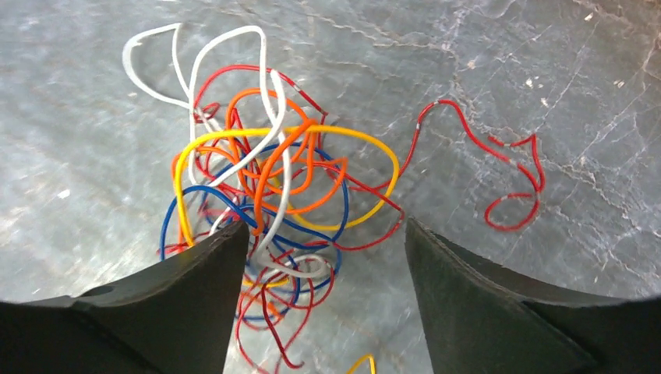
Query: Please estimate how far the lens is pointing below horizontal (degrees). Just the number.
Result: 78
